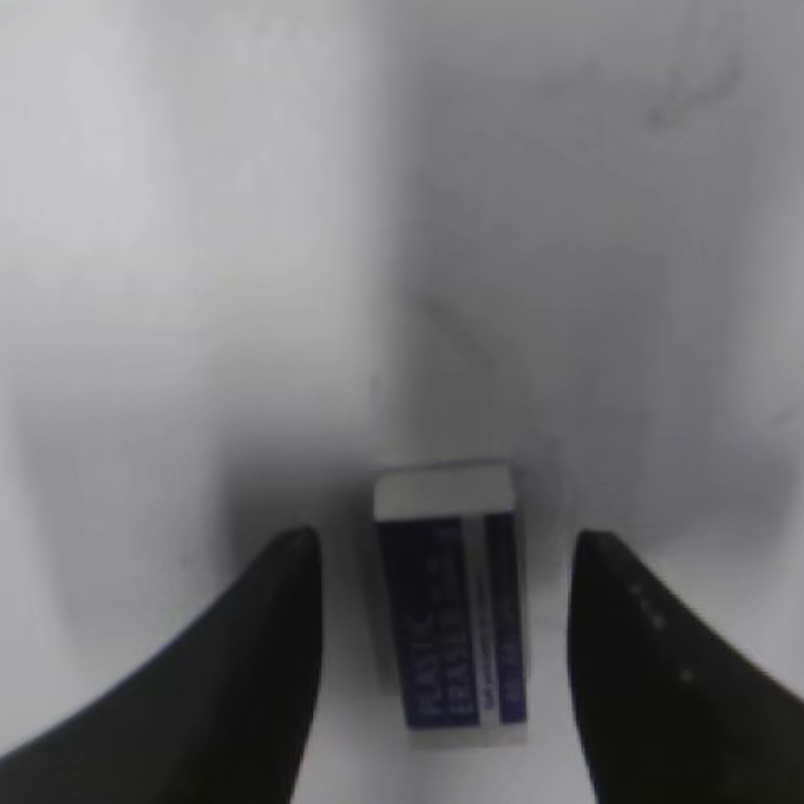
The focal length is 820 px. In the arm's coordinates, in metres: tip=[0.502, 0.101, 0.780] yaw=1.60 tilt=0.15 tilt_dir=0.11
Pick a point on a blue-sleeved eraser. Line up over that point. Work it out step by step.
Blue-sleeved eraser: pixel (454, 602)
Going straight down, the gripper lands at: (442, 588)
Offset right in the image ~ 0.002 m
Offset up in the image ~ 0.000 m
Image right, in the arm's axes = (cos(yaw), sin(yaw)) = (cos(1.60), sin(1.60)) = (-0.029, 1.000)
Image up, in the arm's axes = (-sin(yaw), cos(yaw)) = (-1.000, -0.029)
Move = offset right * image right + offset up * image up = 0.002 * (-0.029, 1.000) + 0.000 * (-1.000, -0.029) = (0.000, 0.002) m
Target = tip + move = (0.502, 0.101) + (0.000, 0.002) = (0.502, 0.103) m
Distance to move = sqrt(0.000**2 + 0.002**2) = 0.002 m
Lined up before the move (within 0.02 m)? 0.002 < 0.02, so yes
